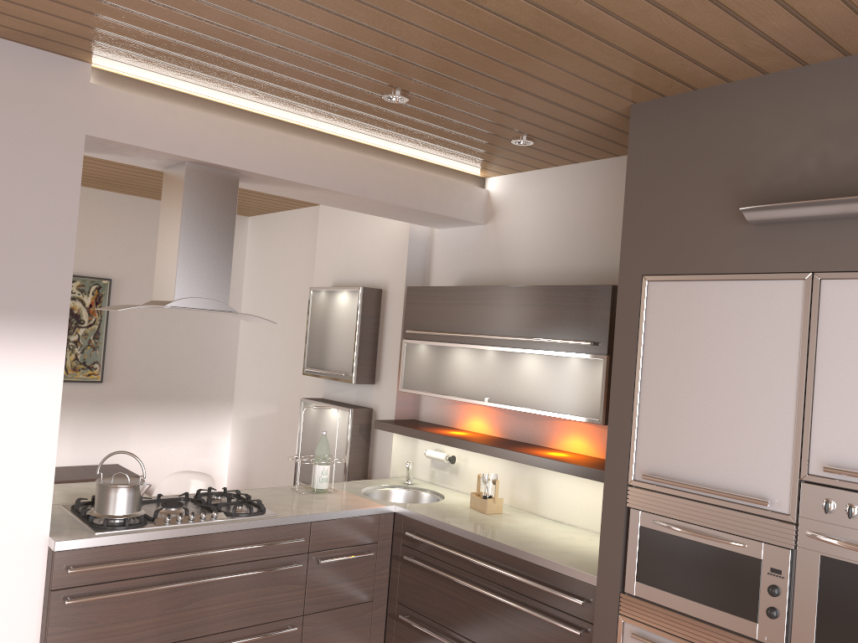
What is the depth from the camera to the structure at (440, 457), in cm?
427.8
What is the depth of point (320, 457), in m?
3.881
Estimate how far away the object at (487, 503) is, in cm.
380.8
